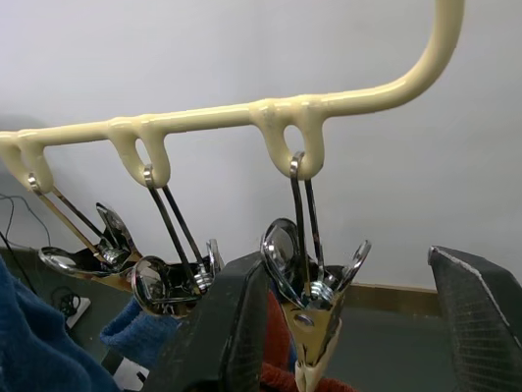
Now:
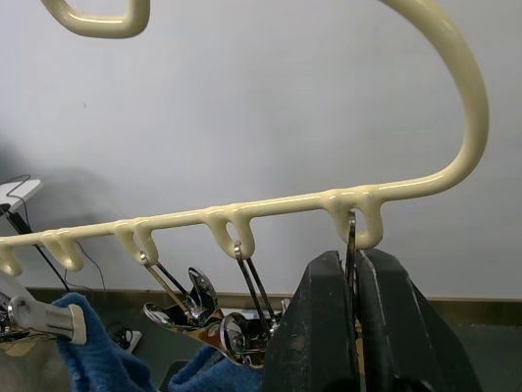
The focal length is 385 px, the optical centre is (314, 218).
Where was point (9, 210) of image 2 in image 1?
out of view
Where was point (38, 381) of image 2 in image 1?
out of view
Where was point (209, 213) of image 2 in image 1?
moved
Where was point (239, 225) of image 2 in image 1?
moved
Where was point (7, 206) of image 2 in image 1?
out of view
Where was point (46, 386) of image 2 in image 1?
out of view
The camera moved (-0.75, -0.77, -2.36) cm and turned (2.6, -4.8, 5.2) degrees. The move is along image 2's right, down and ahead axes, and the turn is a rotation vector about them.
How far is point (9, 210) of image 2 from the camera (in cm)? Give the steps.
In image 1: out of view, so can't triangulate
Estimated depth ≈ 93.9 cm
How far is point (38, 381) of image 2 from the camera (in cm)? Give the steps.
In image 1: out of view, so can't triangulate
Estimated depth ≈ 20.9 cm
